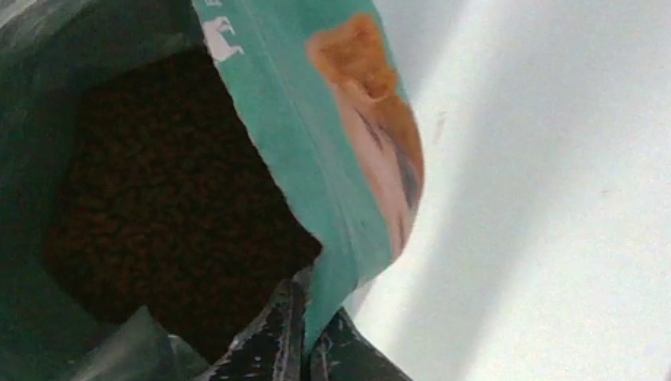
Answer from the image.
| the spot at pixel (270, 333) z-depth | 4.1 inches |
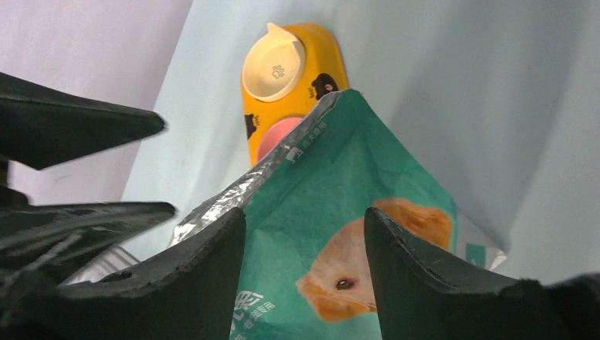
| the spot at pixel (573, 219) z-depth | 14.9 inches |
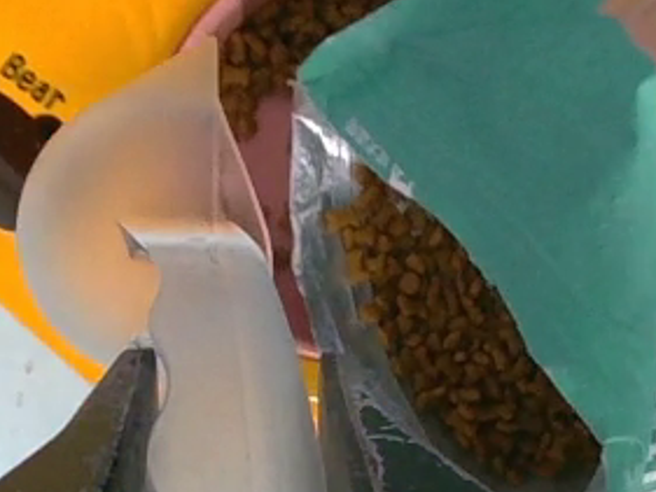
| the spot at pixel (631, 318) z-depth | 8.1 inches |
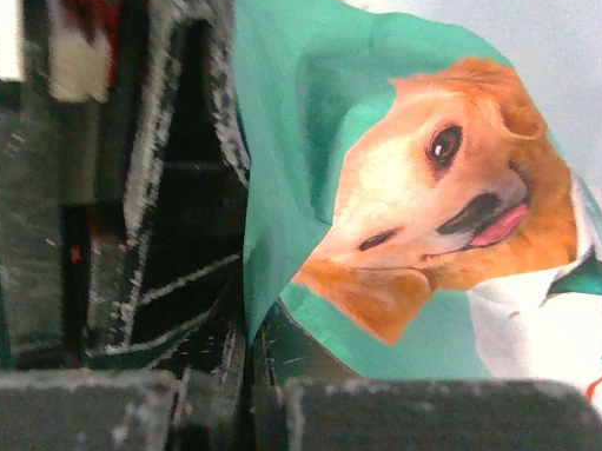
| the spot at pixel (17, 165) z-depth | 2.9 inches |
